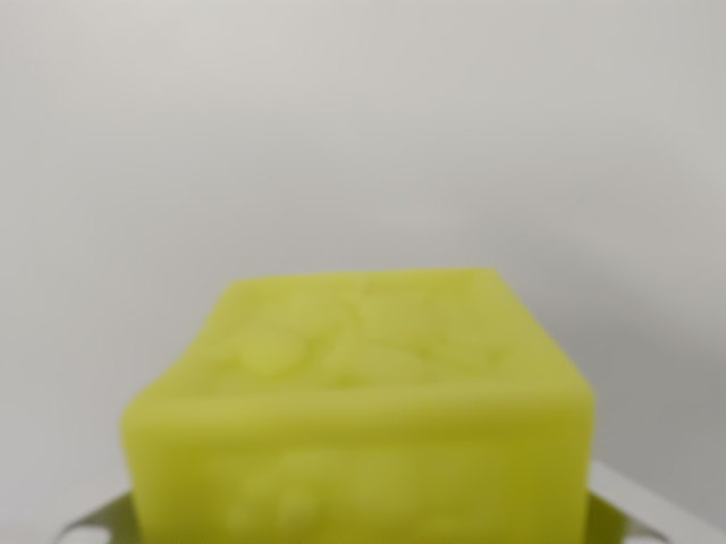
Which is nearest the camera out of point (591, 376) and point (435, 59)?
Point (435, 59).

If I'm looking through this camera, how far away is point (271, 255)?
0.229 meters.

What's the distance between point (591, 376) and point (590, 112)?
0.106 meters.

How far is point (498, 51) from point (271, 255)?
0.114 meters.

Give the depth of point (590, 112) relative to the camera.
0.211 meters.

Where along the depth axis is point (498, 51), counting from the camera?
0.205 meters.

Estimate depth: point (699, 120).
0.210 meters.

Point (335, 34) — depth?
0.205 meters.

